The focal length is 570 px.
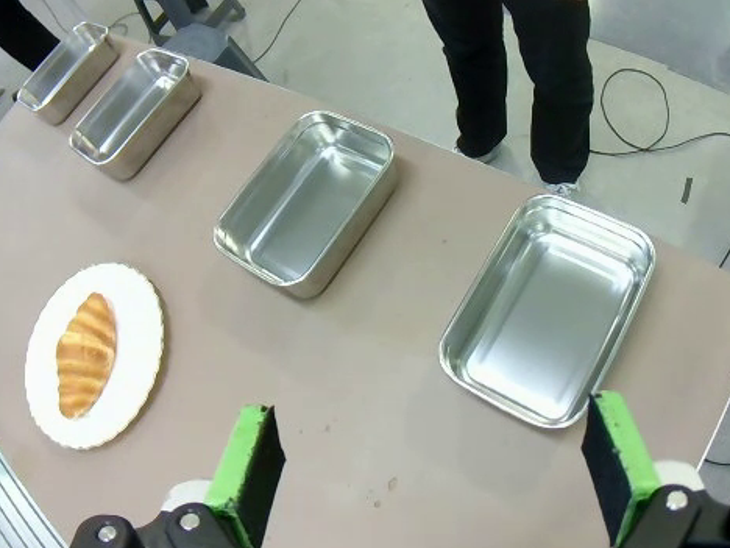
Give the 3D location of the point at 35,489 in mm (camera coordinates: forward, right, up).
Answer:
(562, -399, -258)

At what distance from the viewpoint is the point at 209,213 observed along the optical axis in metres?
0.647

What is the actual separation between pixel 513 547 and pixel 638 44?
178.5 centimetres

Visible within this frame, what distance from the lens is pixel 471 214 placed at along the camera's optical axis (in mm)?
549

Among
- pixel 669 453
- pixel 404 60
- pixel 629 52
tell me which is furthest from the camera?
pixel 404 60

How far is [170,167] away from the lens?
27.54 inches

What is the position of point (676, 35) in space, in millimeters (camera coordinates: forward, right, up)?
(1625, 1073, 830)

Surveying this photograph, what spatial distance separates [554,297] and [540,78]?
0.782 metres

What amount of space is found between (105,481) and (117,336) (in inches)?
6.48

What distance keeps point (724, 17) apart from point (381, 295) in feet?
6.272

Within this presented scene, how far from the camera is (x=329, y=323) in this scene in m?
0.545

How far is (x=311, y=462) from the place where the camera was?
492mm

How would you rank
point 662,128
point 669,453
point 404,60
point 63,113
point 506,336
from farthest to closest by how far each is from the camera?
1. point 404,60
2. point 662,128
3. point 63,113
4. point 506,336
5. point 669,453

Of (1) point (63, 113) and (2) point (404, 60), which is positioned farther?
(2) point (404, 60)

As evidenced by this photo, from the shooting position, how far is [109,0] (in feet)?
8.568

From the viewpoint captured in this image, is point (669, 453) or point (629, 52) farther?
point (629, 52)

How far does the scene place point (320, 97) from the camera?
6.334ft

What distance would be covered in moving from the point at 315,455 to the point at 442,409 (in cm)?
12.2

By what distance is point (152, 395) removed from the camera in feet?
1.865

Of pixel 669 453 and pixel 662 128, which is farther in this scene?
pixel 662 128

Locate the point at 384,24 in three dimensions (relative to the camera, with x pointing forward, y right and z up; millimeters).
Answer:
(2001, 65, 948)

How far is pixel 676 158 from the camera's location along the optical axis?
1.457m
